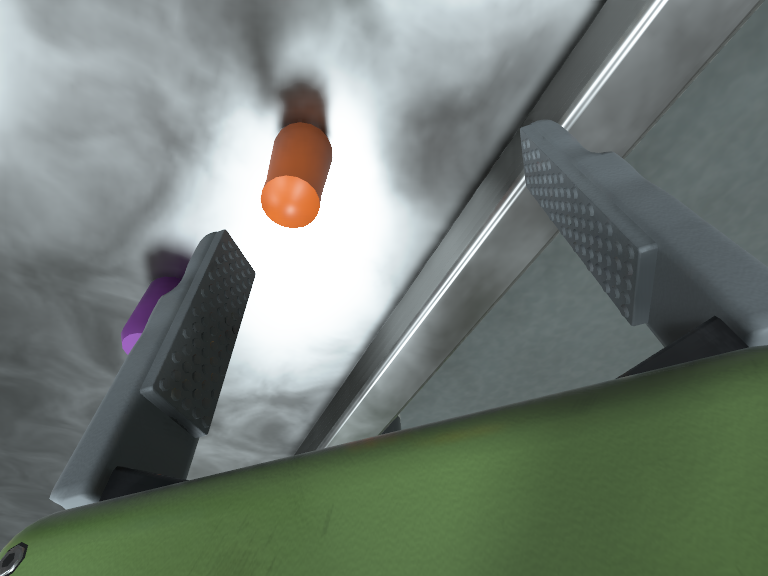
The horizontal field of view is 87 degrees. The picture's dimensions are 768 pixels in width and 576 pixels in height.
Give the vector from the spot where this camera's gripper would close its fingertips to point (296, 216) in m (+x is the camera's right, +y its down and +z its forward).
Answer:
(-0.032, -0.001, 0.021)

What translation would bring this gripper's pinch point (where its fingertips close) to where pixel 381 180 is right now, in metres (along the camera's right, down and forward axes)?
(0.002, -0.030, 0.077)

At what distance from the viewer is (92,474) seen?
0.077 m

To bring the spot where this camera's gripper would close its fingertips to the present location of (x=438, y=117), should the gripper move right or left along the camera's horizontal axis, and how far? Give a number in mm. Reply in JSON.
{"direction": "right", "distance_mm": 31}

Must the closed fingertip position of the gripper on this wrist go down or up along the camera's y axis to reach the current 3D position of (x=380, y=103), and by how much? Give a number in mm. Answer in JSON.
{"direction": "up", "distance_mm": 61}

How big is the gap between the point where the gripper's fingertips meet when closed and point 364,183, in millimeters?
83

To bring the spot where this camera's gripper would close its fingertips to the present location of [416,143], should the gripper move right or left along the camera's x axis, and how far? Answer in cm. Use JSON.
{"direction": "right", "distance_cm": 2.0}

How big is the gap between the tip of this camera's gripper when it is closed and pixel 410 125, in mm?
81

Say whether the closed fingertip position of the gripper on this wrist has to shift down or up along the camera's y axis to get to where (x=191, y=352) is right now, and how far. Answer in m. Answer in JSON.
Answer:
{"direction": "down", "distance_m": 0.045}

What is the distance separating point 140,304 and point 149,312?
13 mm

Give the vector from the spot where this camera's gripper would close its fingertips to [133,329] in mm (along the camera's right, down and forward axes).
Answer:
(-133, 51, 78)

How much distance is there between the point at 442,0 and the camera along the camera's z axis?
171 millimetres

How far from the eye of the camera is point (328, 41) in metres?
0.178

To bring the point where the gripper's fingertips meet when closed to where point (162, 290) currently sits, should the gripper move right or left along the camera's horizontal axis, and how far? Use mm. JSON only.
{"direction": "left", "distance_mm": 130}

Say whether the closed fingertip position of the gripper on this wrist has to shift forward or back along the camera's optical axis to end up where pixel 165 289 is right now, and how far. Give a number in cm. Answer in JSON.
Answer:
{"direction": "forward", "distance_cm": 10.1}

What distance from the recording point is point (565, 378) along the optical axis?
184.3cm

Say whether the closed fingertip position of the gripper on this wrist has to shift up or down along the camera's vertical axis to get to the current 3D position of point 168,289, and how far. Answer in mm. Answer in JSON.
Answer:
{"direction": "down", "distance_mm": 29}

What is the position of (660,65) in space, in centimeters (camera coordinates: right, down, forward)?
(10.9, -8.8, 15.9)

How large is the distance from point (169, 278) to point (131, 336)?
4.5 cm
